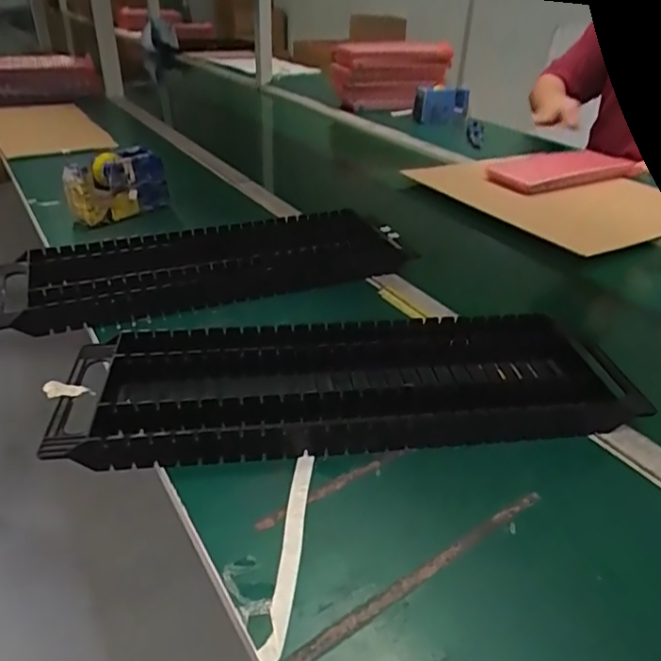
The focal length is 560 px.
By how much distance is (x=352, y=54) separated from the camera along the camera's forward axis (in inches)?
48.84

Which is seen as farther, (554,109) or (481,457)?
(554,109)

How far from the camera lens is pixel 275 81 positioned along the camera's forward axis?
1.569 m

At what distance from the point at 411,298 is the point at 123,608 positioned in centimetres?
102.2

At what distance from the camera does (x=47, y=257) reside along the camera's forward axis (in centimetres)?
62.5

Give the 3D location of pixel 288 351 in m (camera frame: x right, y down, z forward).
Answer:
(-0.036, 0.018, 0.479)

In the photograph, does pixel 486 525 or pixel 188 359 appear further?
pixel 188 359

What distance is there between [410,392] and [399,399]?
0.011m

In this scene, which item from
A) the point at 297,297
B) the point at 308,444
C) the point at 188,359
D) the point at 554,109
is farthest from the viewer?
the point at 554,109

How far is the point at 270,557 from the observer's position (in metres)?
0.348

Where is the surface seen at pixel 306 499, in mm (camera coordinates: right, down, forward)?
(-17, 117, 388)

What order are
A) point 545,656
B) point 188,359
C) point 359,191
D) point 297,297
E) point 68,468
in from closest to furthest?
point 545,656, point 188,359, point 297,297, point 68,468, point 359,191

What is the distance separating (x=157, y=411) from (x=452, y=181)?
0.718 m

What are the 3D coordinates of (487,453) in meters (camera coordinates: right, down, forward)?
(0.120, 0.094, 0.430)

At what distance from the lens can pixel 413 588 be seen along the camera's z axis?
337 mm

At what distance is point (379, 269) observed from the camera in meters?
0.659

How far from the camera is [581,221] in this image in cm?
109.6

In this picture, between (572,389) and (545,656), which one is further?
(572,389)

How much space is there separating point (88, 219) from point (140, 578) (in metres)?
0.847

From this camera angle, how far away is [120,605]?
122.5 cm

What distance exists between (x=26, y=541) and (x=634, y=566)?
128.2cm

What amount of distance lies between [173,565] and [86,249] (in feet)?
2.814

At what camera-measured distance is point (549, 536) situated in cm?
36.8
